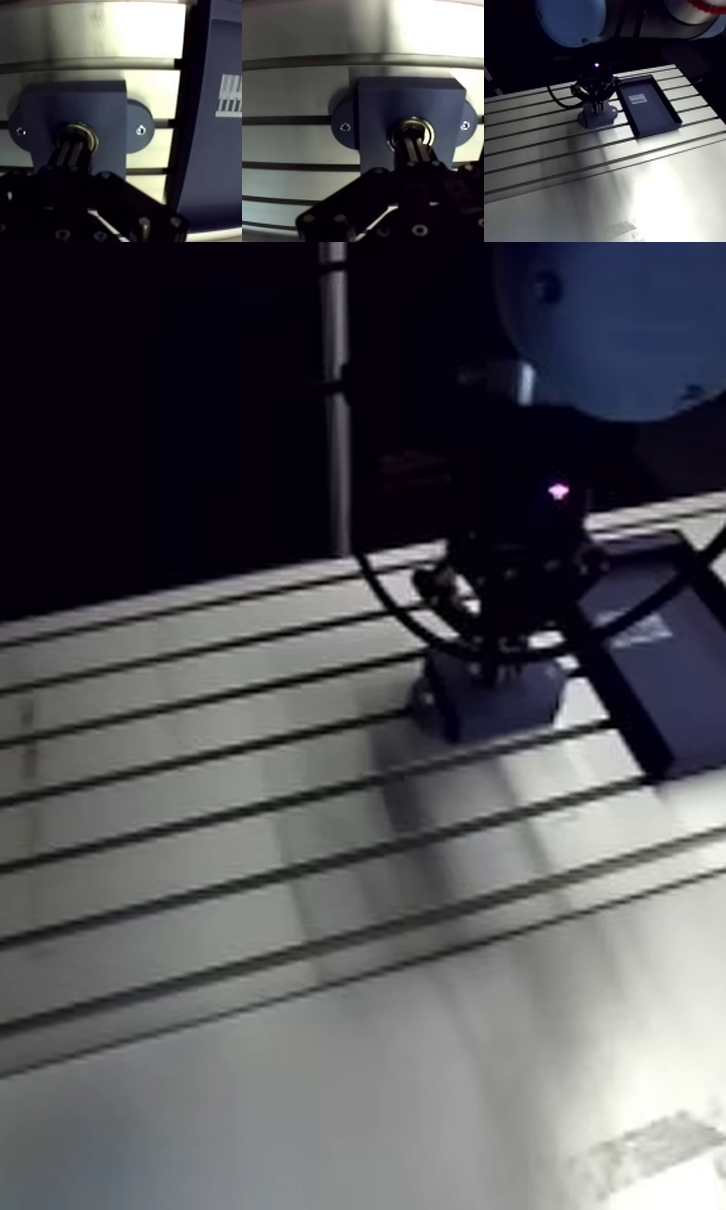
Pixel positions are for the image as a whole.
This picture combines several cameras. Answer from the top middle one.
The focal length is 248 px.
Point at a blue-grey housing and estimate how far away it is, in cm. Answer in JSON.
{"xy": [373, 109], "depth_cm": 16.6}
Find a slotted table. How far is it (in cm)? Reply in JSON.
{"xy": [257, 77], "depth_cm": 17.9}
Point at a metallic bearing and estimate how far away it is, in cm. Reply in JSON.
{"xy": [426, 127], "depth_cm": 17.0}
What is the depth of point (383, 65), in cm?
17.6
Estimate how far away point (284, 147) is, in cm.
21.2
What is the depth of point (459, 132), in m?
0.192
